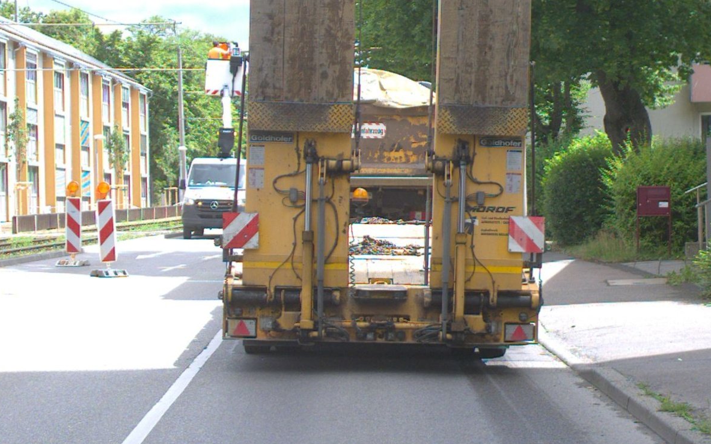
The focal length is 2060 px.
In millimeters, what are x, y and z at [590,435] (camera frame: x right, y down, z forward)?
(1443, 1306, 12652)

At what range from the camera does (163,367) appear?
55.9ft

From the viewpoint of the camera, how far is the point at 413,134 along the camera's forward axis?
88.6 ft

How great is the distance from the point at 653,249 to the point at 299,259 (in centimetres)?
1950

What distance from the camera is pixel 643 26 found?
129 feet

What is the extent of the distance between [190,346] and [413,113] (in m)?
8.59

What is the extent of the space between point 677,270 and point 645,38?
8.76 meters

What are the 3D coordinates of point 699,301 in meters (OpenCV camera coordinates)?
(3.94, 0.90, 23.59)

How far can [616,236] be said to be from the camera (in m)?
37.3

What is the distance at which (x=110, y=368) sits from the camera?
17.1m

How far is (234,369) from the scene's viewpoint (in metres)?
17.1

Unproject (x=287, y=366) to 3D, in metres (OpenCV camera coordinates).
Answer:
(-0.56, 1.20, 17.15)

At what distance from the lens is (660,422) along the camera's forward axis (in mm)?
13177

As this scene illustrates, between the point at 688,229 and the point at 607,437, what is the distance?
22.6m

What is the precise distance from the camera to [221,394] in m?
15.0

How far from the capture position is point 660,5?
39.7 metres
